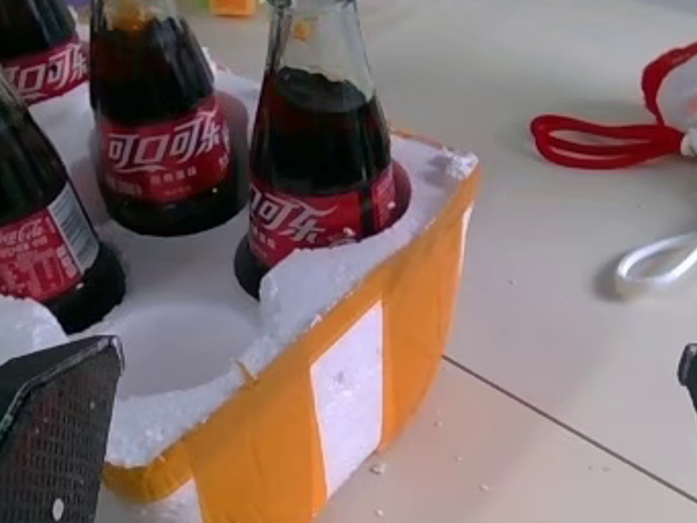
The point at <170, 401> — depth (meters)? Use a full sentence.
In camera coordinates, the point at <170, 401> has a depth of 0.213 m.

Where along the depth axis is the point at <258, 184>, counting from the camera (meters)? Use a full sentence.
The point at <258, 184> lies at roughly 0.275 m from the camera.

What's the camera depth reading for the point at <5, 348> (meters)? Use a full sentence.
The point at <5, 348> lies at roughly 0.234 m from the camera.

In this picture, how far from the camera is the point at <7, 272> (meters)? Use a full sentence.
From the lens, the point at <7, 272> is about 0.261 m away.

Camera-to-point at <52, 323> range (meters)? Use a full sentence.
Relative to the camera, the point at <52, 323> sits at a depth of 0.244 m.

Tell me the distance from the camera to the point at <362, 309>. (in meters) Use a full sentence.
From where the picture was taken, the point at <362, 309> is about 0.253 m away.

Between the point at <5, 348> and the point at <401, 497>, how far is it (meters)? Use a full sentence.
The straight-line distance between the point at <401, 497> and the point at <5, 348> is 0.154 m.

